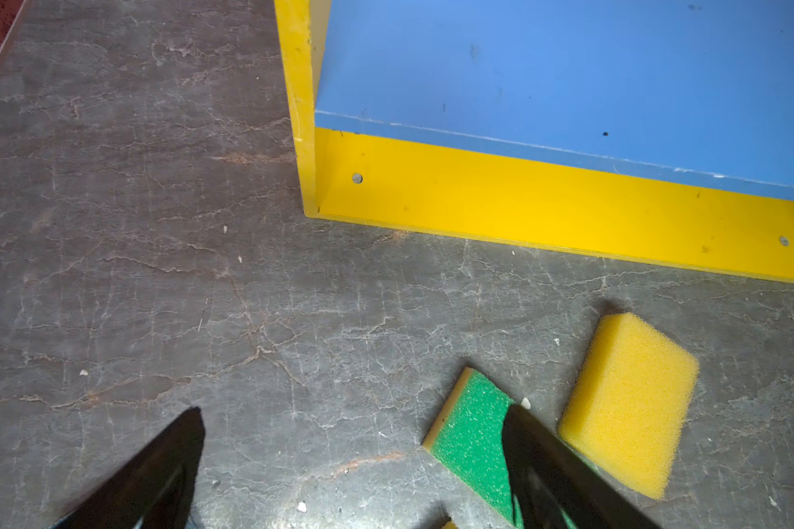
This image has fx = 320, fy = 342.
[request] How do I reposition the tool tip sideways and up or down so it's aimed at the bright green sponge at column 468, row 432? A rough figure will do.
[reply] 9 centimetres to the right, then 14 centimetres down
[request] Compute the lateral displacement of the loose yellow sponge at column 625, row 404 from the center of the fingertips. A rough figure will do.
[reply] 21 centimetres to the right
[request] What's the forward offset of the bright green sponge at column 468, row 432 from the fingertips along the tool axis? A rough figure will do.
[reply] ~9 centimetres
[request] Tell me how far into the scene the loose yellow sponge at column 625, row 404 sits, measured from the camera. A rough figure will do.
[reply] ~25 centimetres
